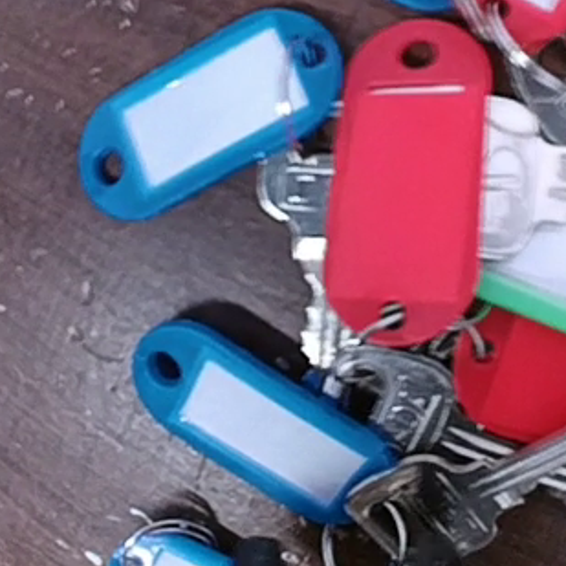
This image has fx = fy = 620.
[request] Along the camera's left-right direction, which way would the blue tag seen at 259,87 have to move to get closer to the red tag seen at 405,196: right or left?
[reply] right
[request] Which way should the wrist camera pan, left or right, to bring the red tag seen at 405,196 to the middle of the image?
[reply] right
